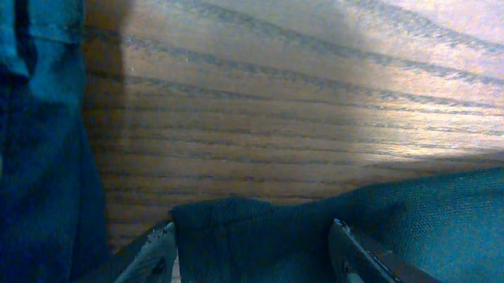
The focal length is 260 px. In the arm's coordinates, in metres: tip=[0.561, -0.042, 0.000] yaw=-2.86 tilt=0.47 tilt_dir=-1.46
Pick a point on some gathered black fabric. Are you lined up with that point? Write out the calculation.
Gathered black fabric: at (250, 240)
Going straight down, the gripper lands at: (250, 229)
Offset right in the image ≈ 0.001 m
Offset up in the image ≈ -0.004 m
Image right, in the arm's axes = (cos(yaw), sin(yaw)) = (cos(-2.86), sin(-2.86)) = (-0.961, -0.278)
Image up, in the arm's axes = (-sin(yaw), cos(yaw)) = (0.278, -0.961)
Move = offset right · image right + offset up · image up = 0.001 · (-0.961, -0.278) + (-0.004) · (0.278, -0.961) = (-0.002, 0.004) m
New position = tip + move = (0.561, -0.042) + (-0.002, 0.004) = (0.559, -0.038) m
Length of the move = √((-0.002)² + 0.004²) = 0.004 m
Lined up (within 0.02 m)? 0.004 < 0.02, so yes
